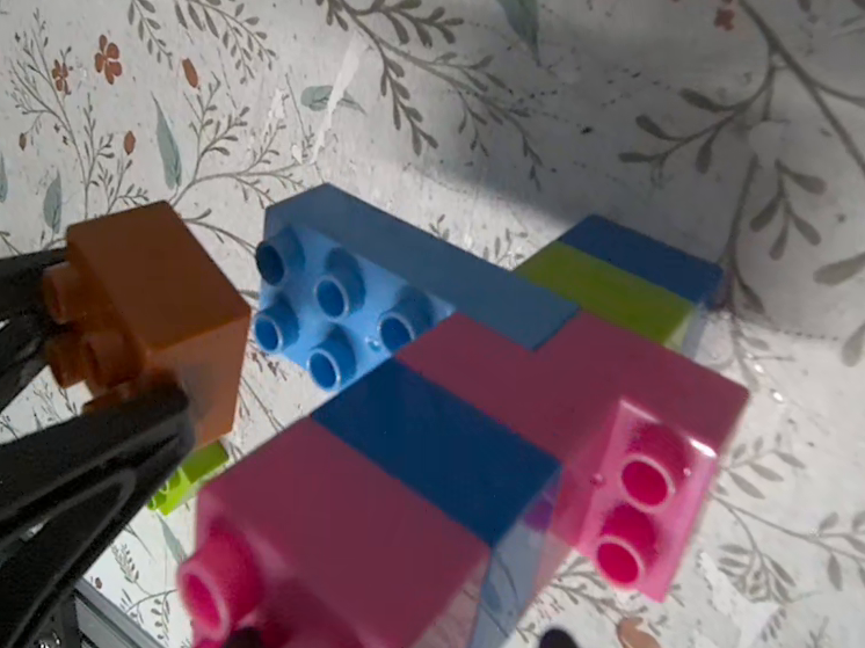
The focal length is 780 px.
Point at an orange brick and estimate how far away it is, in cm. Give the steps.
Pixel: (152, 311)
Edge pixels: (45, 272), (245, 350)
Apparent size = sqrt((245 - 45)**2 + (350 - 272)**2) = 215 px
Actual size ~ 3.6 cm
Distance = focal length * actual size / apparent size = 780 * 3.6 / 215 = 13.1 cm
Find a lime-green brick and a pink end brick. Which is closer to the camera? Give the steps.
Lime-green brick: at (576, 277), depth ~ 15.7 cm
Pink end brick: at (600, 398), depth ~ 12.3 cm
Comparison: 12.3 < 15.7
Answer: pink end brick
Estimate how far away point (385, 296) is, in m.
0.149
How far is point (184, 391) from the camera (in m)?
0.130
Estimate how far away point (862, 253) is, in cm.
14.8
